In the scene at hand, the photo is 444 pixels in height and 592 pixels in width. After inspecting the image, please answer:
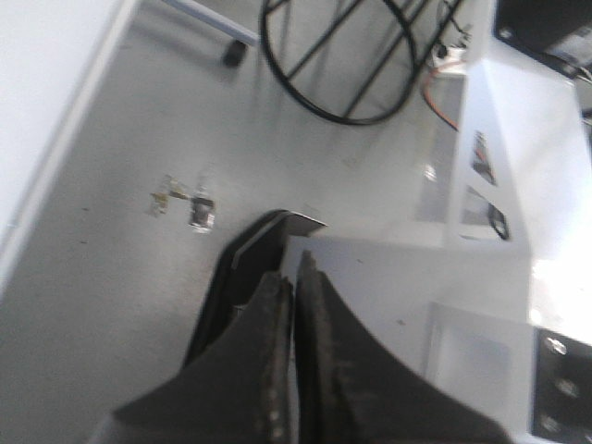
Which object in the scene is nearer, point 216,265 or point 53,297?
point 53,297

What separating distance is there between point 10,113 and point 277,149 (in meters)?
0.81

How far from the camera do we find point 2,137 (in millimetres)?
278

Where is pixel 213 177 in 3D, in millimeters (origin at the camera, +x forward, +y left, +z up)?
(1008, 186, 54)

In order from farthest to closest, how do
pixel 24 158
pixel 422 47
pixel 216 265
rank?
pixel 422 47
pixel 216 265
pixel 24 158

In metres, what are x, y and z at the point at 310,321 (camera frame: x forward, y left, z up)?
(0.101, -0.003, -0.027)

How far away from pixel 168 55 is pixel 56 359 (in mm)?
659

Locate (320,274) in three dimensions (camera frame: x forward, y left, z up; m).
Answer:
(0.118, -0.006, -0.019)

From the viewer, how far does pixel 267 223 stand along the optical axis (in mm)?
966

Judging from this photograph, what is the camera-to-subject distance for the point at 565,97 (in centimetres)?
42.3

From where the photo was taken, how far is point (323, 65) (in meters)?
1.17

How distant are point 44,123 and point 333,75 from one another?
0.95 meters

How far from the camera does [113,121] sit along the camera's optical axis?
956mm

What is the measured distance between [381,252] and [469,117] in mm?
275

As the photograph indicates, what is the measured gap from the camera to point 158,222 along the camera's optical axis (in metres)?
0.95

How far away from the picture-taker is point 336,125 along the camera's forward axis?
114.9cm

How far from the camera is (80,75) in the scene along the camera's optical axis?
33.2 cm

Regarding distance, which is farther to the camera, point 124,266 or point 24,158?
point 124,266

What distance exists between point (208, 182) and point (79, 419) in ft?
1.67

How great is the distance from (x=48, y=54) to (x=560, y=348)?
0.40 meters

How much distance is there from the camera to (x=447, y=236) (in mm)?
537

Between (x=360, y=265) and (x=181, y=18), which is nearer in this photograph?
(x=360, y=265)

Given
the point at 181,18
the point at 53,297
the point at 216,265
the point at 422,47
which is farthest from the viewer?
the point at 422,47
